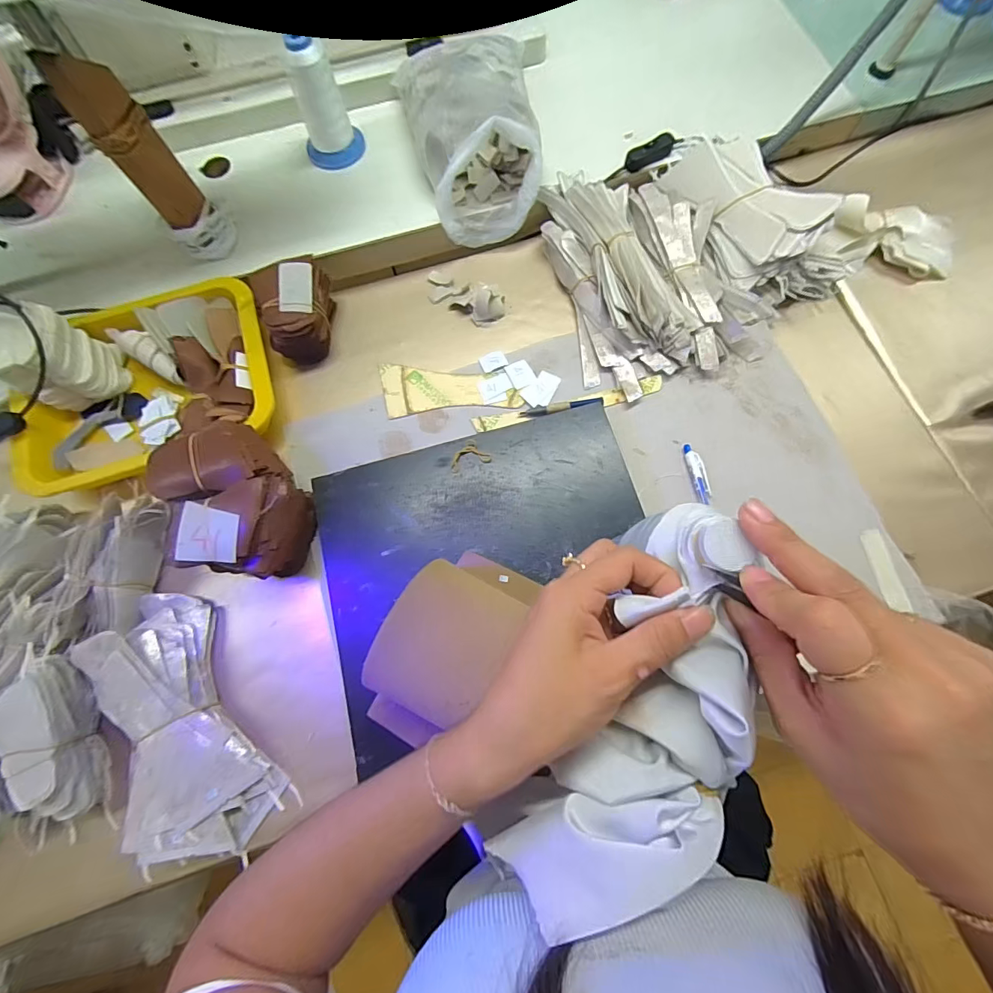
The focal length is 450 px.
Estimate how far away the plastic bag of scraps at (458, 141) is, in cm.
49.7
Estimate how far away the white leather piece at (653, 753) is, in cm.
22.0
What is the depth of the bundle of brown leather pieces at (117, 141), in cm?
40.2
